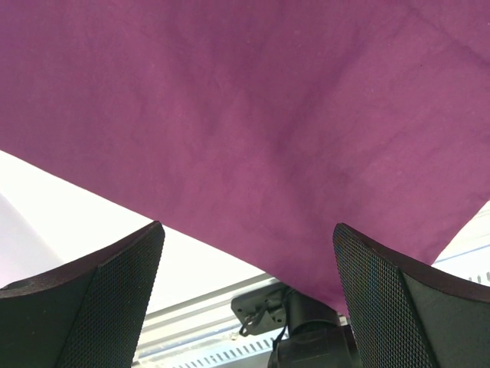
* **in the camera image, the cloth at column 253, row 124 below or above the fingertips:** above
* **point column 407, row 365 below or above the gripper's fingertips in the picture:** below
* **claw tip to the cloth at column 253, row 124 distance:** 17.1cm
